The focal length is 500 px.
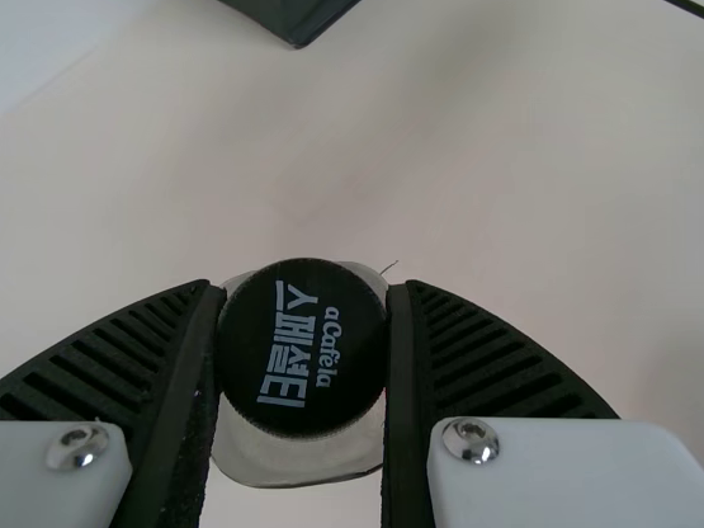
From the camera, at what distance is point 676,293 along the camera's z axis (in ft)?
1.16

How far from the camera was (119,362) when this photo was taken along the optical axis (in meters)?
0.09

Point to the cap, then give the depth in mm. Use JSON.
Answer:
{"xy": [301, 348], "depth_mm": 106}

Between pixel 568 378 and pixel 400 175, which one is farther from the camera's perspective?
pixel 400 175

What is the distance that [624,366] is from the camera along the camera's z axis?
13.11 inches

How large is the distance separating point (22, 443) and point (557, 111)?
0.44 metres

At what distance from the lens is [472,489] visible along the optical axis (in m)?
0.06

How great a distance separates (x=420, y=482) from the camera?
7.0 centimetres

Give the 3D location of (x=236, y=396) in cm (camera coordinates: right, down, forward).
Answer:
(-2.4, 2.8, 10.4)

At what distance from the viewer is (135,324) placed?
0.10 m

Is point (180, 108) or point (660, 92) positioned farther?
point (660, 92)

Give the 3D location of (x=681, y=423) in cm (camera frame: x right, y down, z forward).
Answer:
(21.0, 10.1, 32.1)

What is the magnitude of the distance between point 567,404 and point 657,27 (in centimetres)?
50.9

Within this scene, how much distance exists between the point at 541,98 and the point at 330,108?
17.9 cm

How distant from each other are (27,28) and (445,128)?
0.33 m

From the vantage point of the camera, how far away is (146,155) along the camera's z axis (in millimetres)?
379

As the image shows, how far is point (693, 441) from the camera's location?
317 mm

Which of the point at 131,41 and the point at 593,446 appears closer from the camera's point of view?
the point at 593,446
